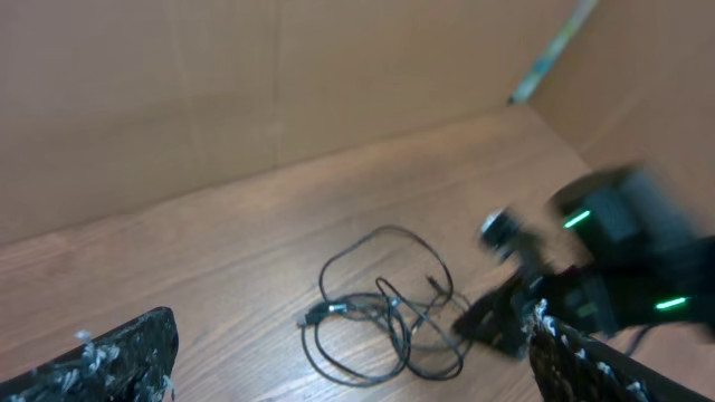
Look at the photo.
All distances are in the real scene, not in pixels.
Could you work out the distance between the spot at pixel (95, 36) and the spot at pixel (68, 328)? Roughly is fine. Approximately 16 inches.
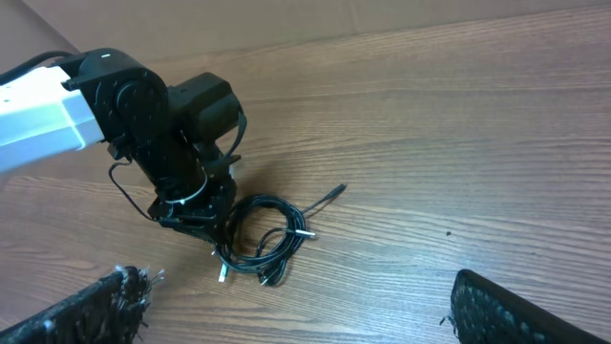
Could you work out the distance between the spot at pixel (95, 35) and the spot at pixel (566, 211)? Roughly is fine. Approximately 43 inches.
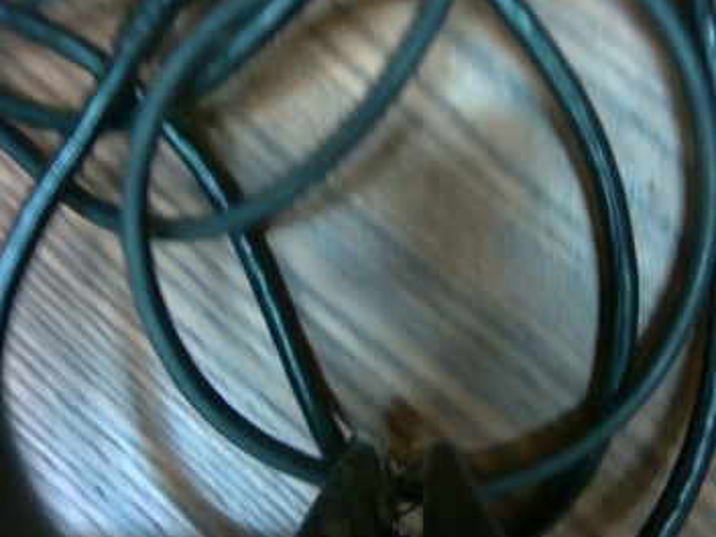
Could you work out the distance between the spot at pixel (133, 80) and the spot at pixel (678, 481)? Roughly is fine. Approximately 4 inches.
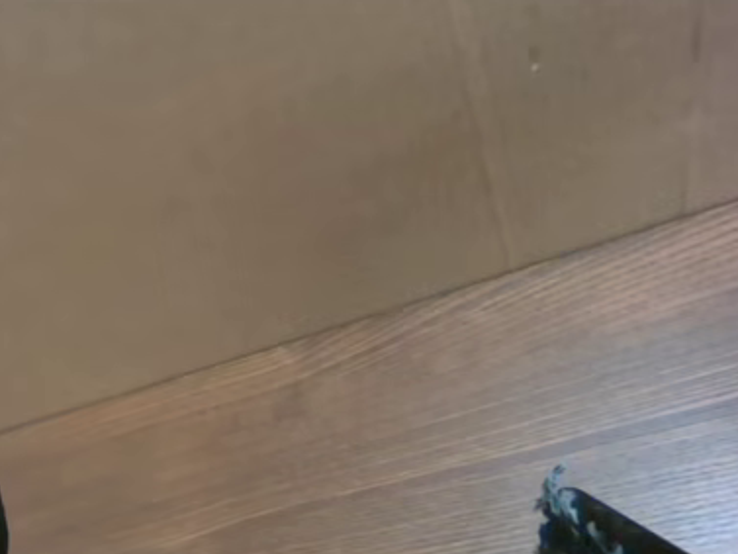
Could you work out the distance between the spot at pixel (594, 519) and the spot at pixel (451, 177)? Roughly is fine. Approximately 17 inches.
